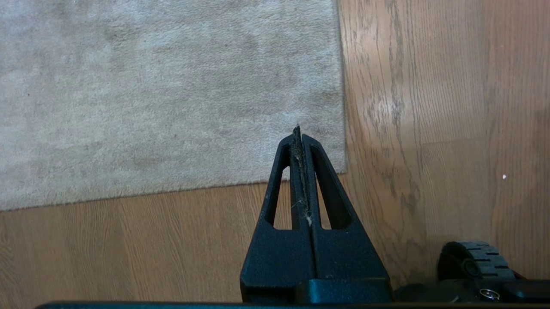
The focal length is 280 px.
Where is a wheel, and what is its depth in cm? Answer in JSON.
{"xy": [470, 260], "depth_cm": 46.6}
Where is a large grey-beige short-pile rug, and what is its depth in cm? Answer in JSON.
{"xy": [159, 89], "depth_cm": 55.3}
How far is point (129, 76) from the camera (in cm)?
55.3
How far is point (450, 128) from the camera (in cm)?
54.5
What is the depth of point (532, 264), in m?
0.564
